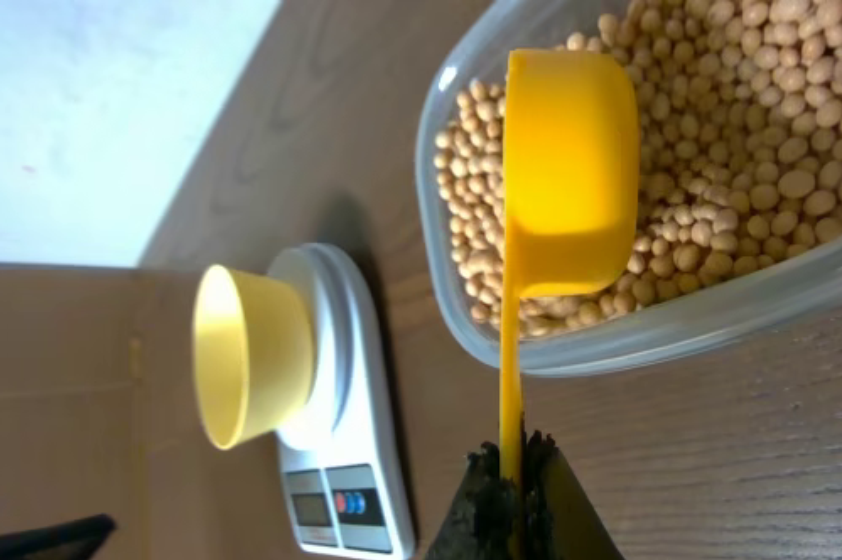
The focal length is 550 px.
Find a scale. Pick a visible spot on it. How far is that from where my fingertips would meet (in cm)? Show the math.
Where the fingertips would meet: at (499, 501), depth ≈ 9.5 cm
Scale: at (343, 483), depth ≈ 36.1 cm
Forward = object depth - fingertip depth = 36.1 - 9.5 = 26.6 cm
Right of the fingertips ≈ -10.4 cm
Down from the fingertips ≈ 8.6 cm
Distance = √(forward² + right² + down²) = √(26.6² + (-10.4)² + 8.6²) = 29.8 cm
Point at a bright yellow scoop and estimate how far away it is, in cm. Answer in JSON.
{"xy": [571, 108], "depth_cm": 12.1}
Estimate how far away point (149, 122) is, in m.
0.639
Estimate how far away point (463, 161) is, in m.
0.197
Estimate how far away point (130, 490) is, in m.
0.941
